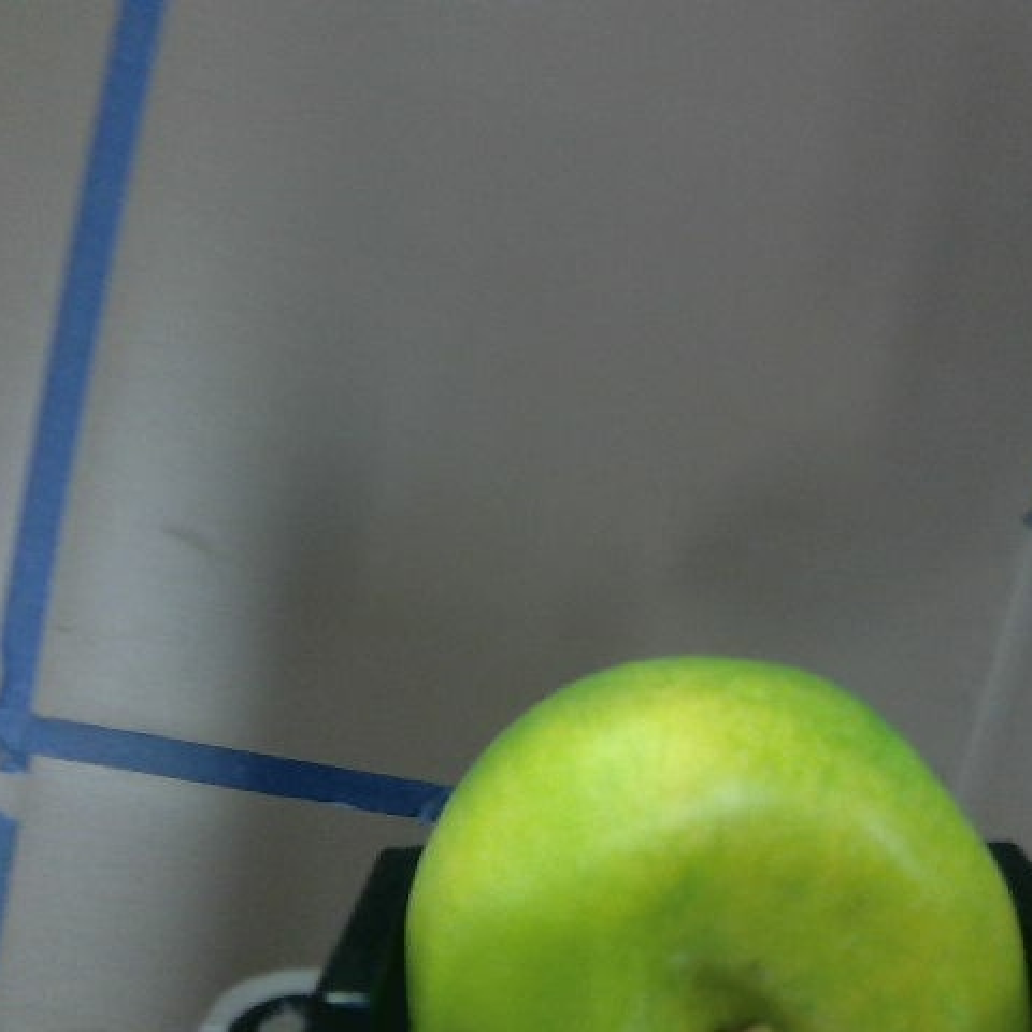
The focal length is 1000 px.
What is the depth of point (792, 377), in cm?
24.5
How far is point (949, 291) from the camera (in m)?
0.245
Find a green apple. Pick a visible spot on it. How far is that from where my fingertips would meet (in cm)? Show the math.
Where the fingertips would meet: pixel (693, 877), depth ≈ 16.0 cm
Green apple: pixel (699, 843), depth ≈ 12.3 cm
Ahead = object depth − fingertip depth = 12.3 − 16.0 = -3.7 cm
Right of the fingertips ≈ -0.2 cm
Down from the fingertips ≈ -1.8 cm
Straight-line distance = √(ahead² + right² + down²) = √((-3.7)² + (-0.2)² + (-1.8)²) = 4.1 cm
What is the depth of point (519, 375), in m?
0.240
